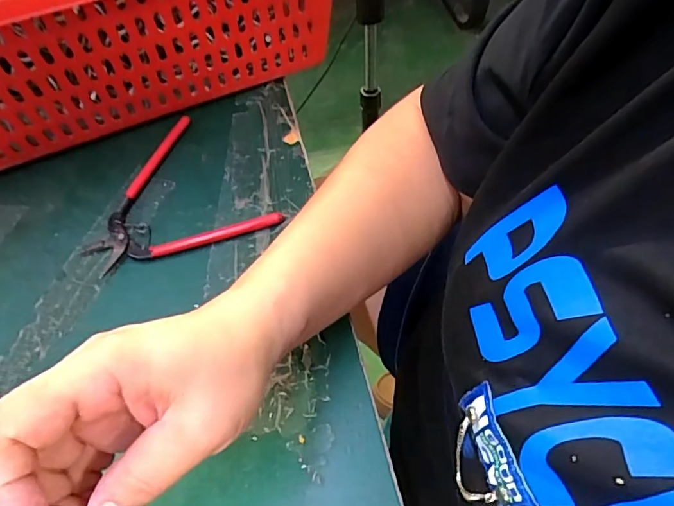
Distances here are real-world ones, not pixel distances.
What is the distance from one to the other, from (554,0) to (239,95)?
0.315 m

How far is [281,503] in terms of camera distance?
25.8cm

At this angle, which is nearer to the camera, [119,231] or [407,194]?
[407,194]

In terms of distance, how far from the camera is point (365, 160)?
29.5 cm

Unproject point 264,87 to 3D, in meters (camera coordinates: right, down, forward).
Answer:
(-0.069, -0.159, 0.457)

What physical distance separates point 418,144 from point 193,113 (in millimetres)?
242

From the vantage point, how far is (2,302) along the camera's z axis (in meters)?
0.341

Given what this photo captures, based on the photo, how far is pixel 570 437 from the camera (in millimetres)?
169

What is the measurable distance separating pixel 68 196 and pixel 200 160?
11.3cm

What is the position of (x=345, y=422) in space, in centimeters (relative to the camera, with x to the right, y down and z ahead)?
(0.5, 10.0, 28.1)

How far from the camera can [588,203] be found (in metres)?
0.175

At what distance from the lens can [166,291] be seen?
0.341m

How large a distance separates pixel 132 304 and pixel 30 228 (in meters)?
0.124

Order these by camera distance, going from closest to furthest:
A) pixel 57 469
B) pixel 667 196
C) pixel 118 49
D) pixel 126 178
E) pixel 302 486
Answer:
pixel 667 196, pixel 57 469, pixel 302 486, pixel 118 49, pixel 126 178

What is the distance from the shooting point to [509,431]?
0.626 ft

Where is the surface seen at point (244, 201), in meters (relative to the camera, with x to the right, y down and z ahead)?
(-0.074, -0.041, 0.381)

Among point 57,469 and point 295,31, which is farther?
point 295,31

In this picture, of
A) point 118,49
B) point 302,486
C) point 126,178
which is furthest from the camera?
point 126,178

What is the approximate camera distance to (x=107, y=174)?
41.7 cm

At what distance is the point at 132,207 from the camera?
1.266ft

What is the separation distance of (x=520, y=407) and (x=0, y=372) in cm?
32.0

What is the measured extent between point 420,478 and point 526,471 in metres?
0.206

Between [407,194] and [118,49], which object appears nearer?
[407,194]
